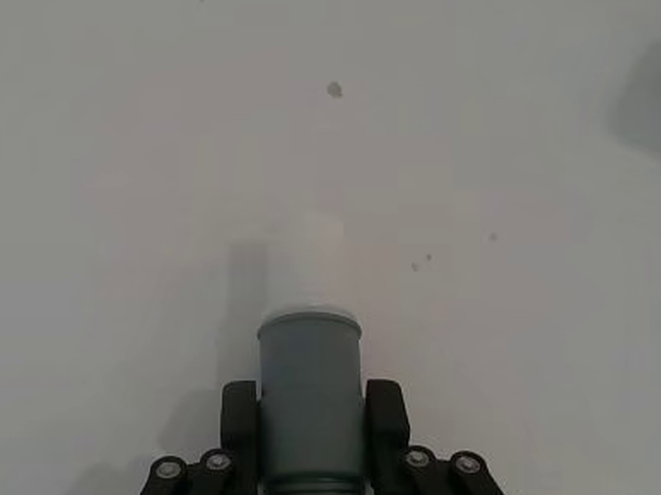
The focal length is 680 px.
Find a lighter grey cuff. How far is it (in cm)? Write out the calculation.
Pixel: (310, 401)
Edges: (262, 427), (363, 425)
Span in pixels = sqrt((363 - 262)^2 + (427 - 425)^2) = 101 px
Physical span: about 2.2 cm
Distance from the camera = focal length * physical span / span in pixels = 680 * 2.2 / 101 = 14.8 cm
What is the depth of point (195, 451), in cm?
16.0
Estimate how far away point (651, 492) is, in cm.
17.1
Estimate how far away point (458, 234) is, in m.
0.192
